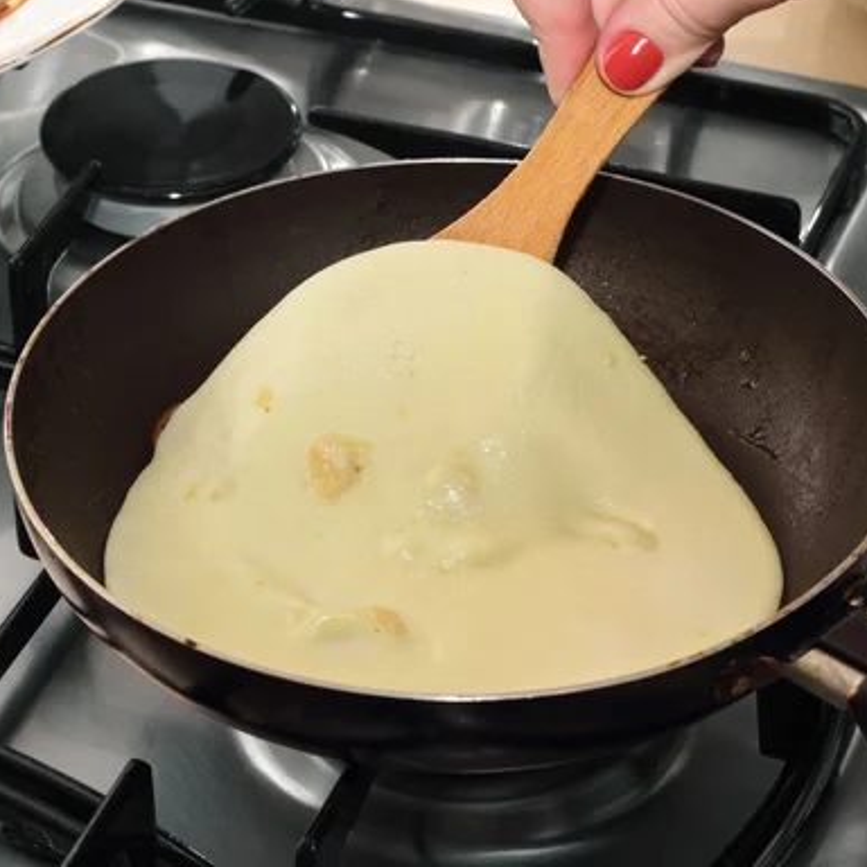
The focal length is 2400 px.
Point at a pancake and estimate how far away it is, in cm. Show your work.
Position in the image: (439, 493)
Opposite edges: (100, 452), (757, 513)
Span in pixels = sqrt((757 - 100)**2 + (513 - 452)**2) = 660 px
Physical span ~ 18.6 cm
Distance from the camera = focal length * physical span / span in pixels = 2400 * 18.6 / 660 = 67.6 cm
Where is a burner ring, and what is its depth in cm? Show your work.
Position in the image: (172, 129)
Opposite edges: (41, 132), (301, 127)
Span in pixels = sqrt((301 - 41)**2 + (132 - 127)**2) = 260 px
Physical span ~ 9.2 cm
Distance from the camera = focal length * physical span / span in pixels = 2400 * 9.2 / 260 = 84.9 cm
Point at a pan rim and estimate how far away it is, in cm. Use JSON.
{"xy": [504, 694], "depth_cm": 56.7}
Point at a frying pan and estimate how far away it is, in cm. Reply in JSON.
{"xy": [682, 323], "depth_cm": 75.7}
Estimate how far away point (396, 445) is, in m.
0.68
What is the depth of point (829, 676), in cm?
58.2
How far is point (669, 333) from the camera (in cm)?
76.0
